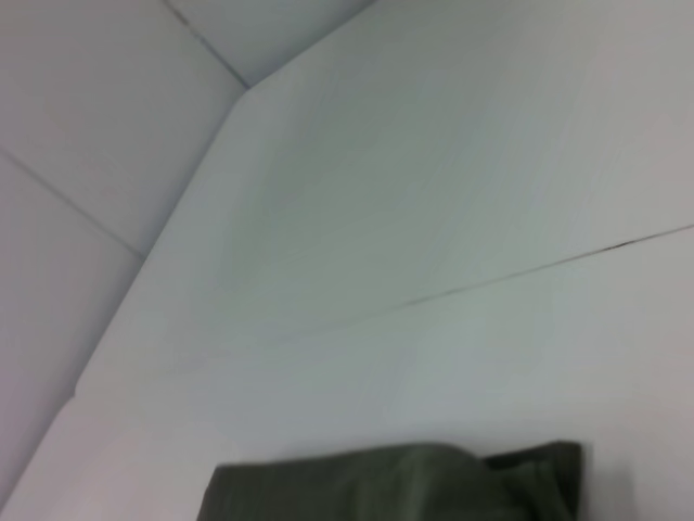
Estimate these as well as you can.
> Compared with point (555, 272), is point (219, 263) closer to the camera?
No
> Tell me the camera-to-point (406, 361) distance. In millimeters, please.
422
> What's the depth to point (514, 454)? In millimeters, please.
321
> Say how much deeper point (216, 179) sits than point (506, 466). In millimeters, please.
649
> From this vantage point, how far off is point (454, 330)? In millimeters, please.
409
